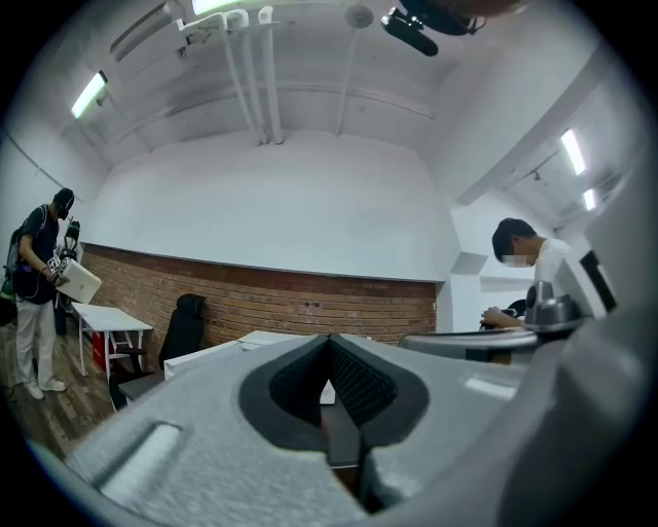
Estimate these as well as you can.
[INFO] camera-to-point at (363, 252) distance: 44 inches.
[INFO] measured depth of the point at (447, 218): 44 inches.
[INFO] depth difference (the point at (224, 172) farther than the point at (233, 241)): 7 inches.
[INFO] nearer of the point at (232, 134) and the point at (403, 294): The point at (403, 294).
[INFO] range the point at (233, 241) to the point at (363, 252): 38 inches.
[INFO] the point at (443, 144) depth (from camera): 46 inches.
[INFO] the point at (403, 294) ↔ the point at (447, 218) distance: 30 inches.
